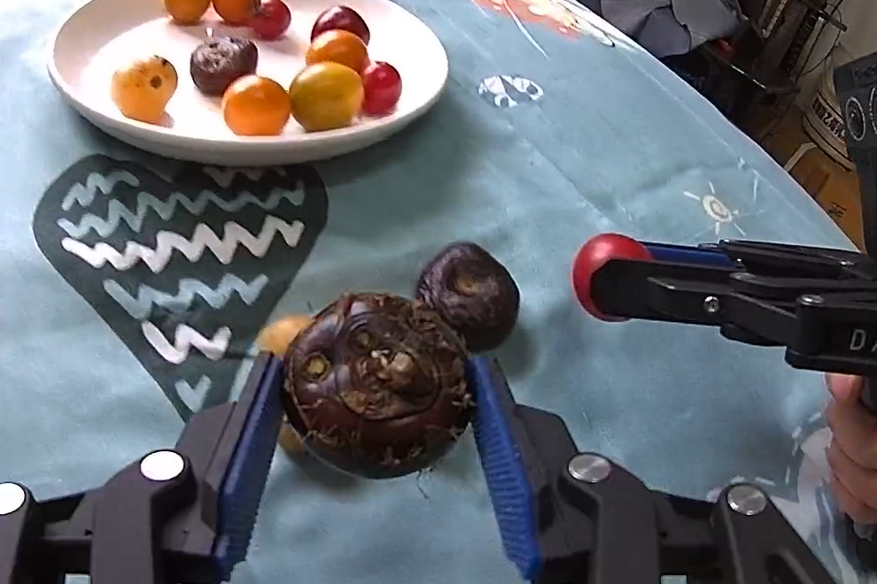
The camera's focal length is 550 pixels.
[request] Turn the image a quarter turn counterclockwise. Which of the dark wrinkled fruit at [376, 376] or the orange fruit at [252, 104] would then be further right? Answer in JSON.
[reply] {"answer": "the dark wrinkled fruit"}
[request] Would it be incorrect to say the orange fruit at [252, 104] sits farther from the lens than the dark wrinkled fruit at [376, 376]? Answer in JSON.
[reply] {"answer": "no"}
